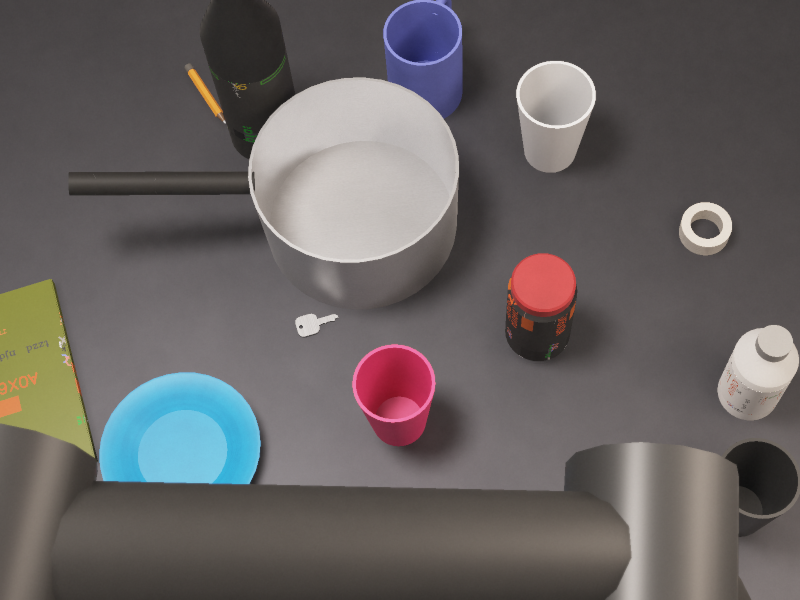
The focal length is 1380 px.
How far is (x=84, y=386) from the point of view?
1.354m

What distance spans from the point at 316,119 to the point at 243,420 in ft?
1.026

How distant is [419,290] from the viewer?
4.526ft

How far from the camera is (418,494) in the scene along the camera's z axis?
69.6 centimetres

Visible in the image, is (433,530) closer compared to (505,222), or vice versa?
(433,530)

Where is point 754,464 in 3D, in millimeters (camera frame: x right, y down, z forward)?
(316, 147, 1234)

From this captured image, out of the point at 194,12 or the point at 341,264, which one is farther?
the point at 194,12

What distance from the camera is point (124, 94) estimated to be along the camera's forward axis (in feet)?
4.884

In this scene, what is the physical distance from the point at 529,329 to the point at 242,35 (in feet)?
1.230

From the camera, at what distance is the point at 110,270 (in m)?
1.404

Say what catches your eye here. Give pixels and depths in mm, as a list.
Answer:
- cup (395, 392): 1323 mm

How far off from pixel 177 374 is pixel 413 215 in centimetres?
28.7

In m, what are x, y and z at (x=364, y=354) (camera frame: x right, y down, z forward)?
(-0.035, 0.053, 1.354)

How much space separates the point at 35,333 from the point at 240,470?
0.254 m

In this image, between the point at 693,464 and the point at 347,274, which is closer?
the point at 693,464

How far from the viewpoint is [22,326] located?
1.369m

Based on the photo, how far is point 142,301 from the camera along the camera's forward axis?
4.555ft

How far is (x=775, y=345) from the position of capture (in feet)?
3.940
